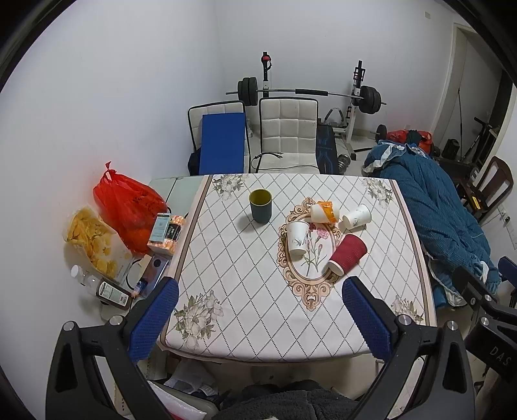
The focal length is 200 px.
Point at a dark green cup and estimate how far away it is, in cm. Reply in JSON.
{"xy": [259, 197], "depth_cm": 63.1}
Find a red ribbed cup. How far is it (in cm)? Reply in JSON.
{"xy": [351, 250], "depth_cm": 50.9}
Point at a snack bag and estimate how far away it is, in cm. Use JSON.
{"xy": [89, 234], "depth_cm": 41.3}
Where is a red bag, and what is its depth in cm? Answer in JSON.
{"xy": [130, 206], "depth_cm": 55.9}
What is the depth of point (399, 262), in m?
0.538
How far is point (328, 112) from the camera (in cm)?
203.3
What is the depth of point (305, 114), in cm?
115.6
